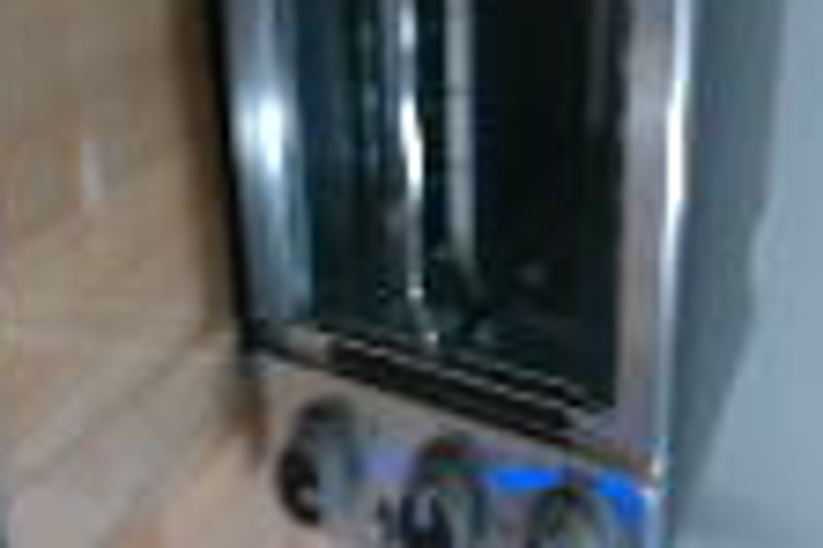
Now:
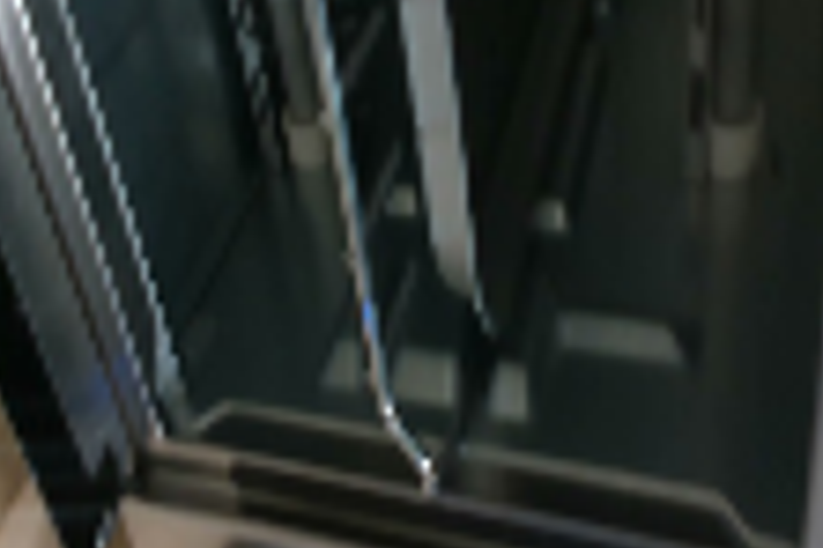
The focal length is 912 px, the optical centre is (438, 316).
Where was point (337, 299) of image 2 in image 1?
[387, 285]
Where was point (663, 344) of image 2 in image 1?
[565, 329]
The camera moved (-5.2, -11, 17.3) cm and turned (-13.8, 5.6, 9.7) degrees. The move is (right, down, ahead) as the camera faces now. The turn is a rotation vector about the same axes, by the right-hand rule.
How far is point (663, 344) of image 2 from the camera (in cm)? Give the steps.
Same point in image 1: (565, 329)
Lens distortion: small
With the camera's turn undone = (565, 329) rotated by (13.8, -5.6, -9.7) degrees = (459, 93)
Disparity in y = 93 - 344 = -251 px
Pixels from centre = 93 - 316 = -223 px
Depth = (focal length * move down - pixels from centre * move ahead) / disparity = (912 * (-11) - (-223) * 17.3) / (-251) = (-10032 - (-3857.9)) / (-251) = -6174.1 / (-251) = 24.6 cm
